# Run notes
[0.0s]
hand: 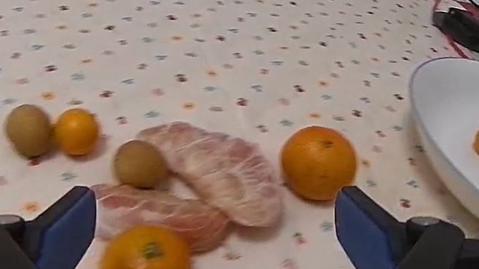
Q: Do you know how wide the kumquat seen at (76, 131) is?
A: 25 millimetres
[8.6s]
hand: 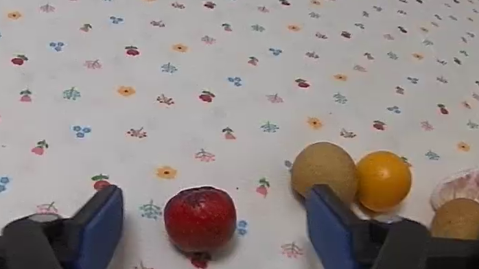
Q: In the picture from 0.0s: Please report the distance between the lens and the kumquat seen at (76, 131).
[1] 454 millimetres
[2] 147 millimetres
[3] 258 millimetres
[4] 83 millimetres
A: 3
